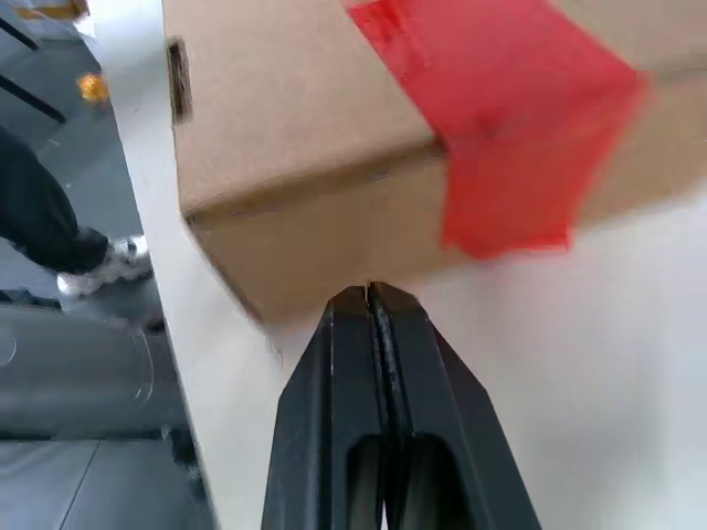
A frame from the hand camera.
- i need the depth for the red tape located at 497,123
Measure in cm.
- 9.3 cm
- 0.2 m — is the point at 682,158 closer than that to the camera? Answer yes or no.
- yes
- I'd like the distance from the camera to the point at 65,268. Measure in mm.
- 890 mm
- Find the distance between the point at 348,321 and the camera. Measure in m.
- 0.078 m
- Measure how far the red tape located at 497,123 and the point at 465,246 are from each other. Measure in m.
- 0.041 m
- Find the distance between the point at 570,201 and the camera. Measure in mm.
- 121 mm
